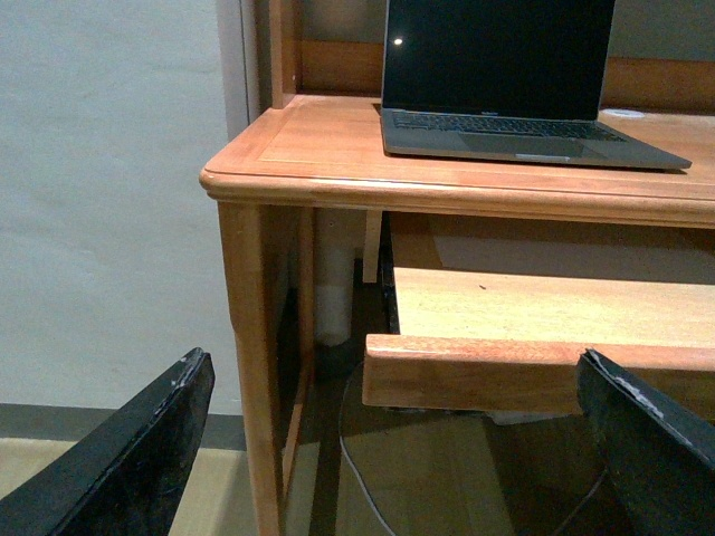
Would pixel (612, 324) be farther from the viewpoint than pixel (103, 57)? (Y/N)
N.
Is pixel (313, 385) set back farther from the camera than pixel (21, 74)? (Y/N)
Y.
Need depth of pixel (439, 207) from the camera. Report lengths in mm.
370
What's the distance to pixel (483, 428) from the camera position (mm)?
1026
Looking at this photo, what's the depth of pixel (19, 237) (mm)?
714
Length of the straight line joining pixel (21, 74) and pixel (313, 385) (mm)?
818
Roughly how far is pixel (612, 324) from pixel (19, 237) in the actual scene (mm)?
838
